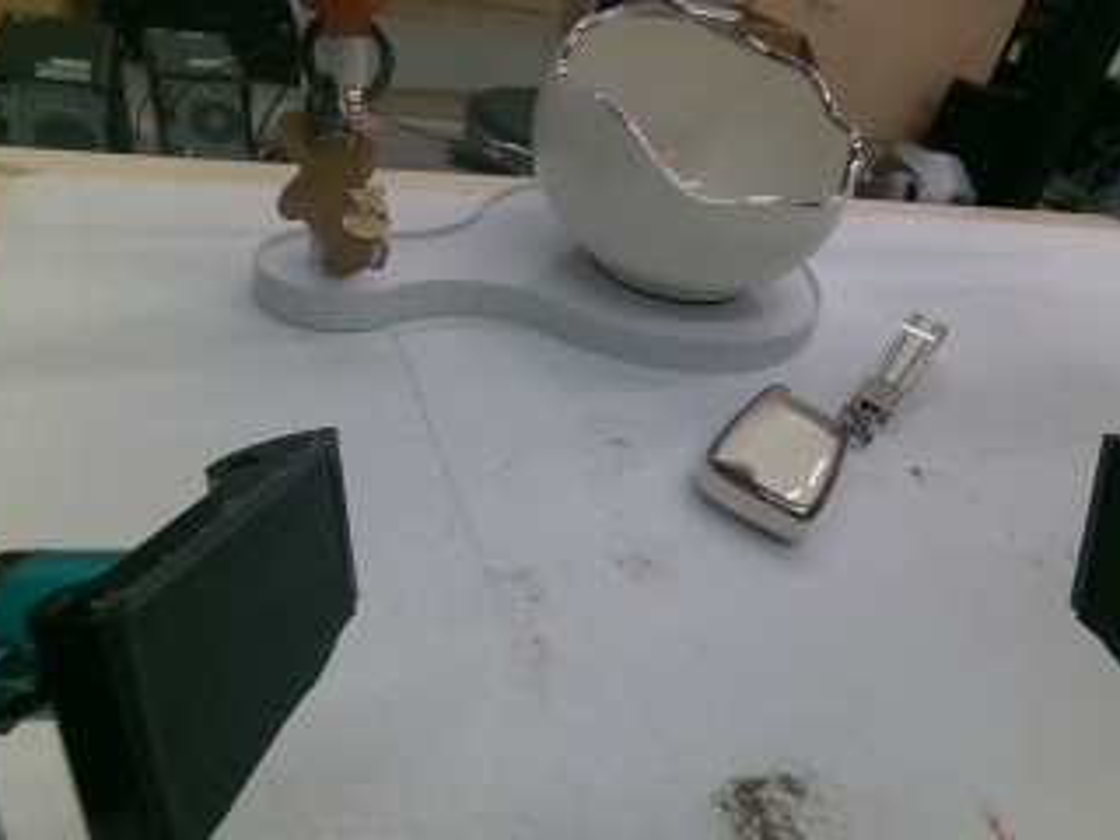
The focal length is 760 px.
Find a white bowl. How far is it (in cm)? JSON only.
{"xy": [694, 141], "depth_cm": 36.5}
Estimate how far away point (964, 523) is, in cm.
26.8
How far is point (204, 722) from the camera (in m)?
0.062
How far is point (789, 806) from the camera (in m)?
0.169
